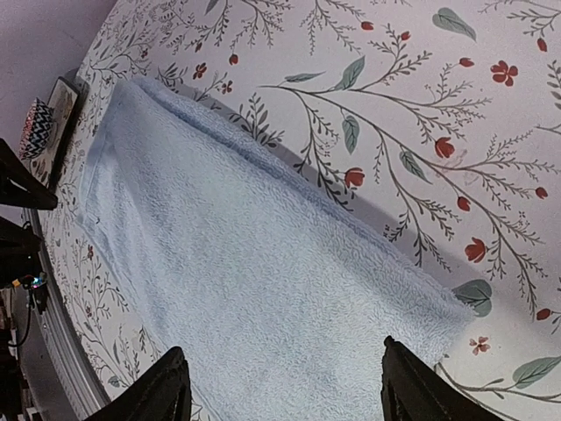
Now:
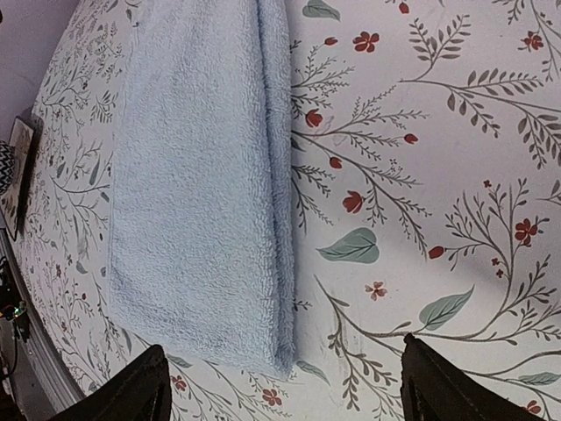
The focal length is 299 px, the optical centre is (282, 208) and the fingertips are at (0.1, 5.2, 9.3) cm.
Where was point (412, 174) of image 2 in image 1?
[537, 232]
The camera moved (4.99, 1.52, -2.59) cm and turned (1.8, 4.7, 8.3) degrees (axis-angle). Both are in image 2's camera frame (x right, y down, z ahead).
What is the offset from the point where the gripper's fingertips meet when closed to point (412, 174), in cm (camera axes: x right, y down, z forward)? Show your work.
Match in image 1: (537, 232)
Lens distortion: too large to triangulate
Estimated depth ~ 14.6 cm
Right of the camera ~ 6.8 cm
Down from the camera ~ -1.7 cm
Offset = (right, down, depth) - fingertips = (6.8, -1.7, 14.6) - (0.1, 5.2, 9.3) = (6.7, -6.9, 5.3) cm
If I closed now, would that point be between the fingertips? no
